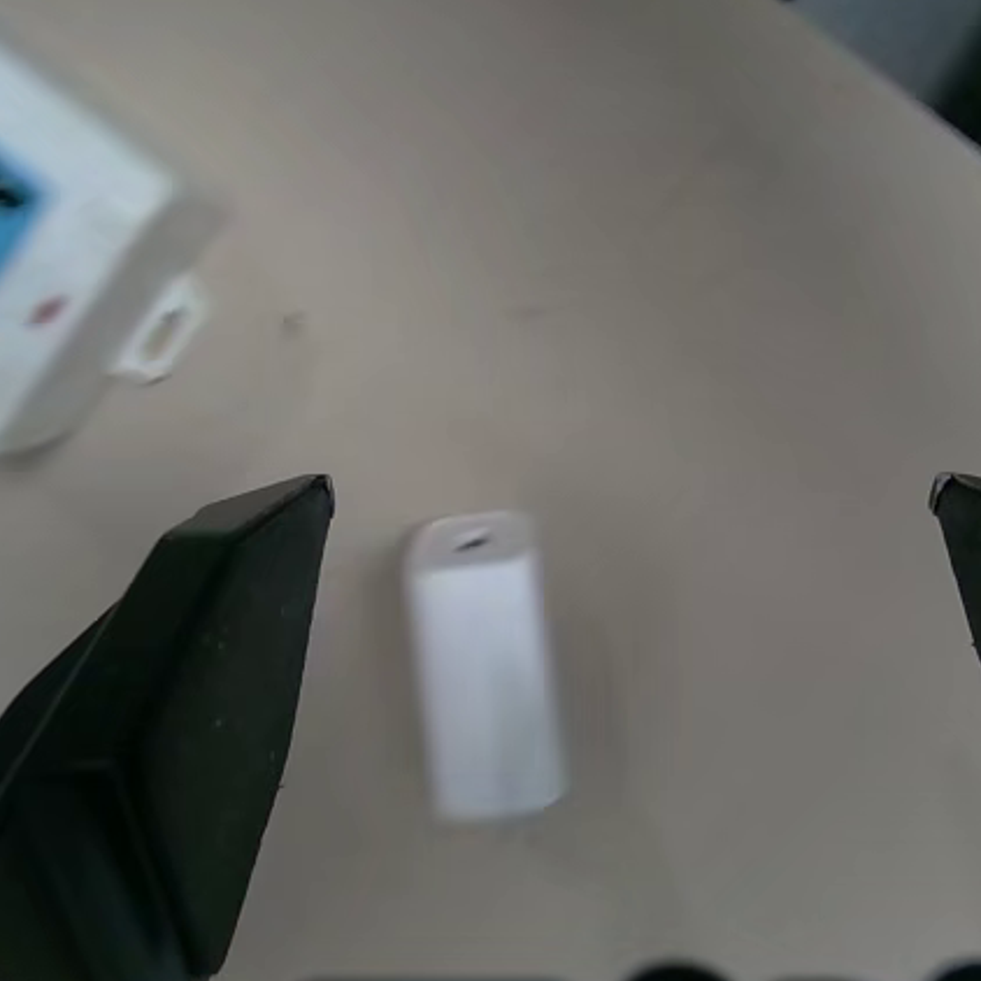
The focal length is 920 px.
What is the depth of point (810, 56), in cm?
18.2
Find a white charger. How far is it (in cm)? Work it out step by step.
Pixel: (484, 661)
Opposite edges: (463, 517), (502, 819)
Apparent span = √((502 - 463)² + (819 - 517)²) = 305 px
Actual span ≈ 5.7 cm
Depth = focal length × actual span / apparent span = 920 × 5.7 / 305 = 17.2 cm
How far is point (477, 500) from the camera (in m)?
0.19
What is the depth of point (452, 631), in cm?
16.4
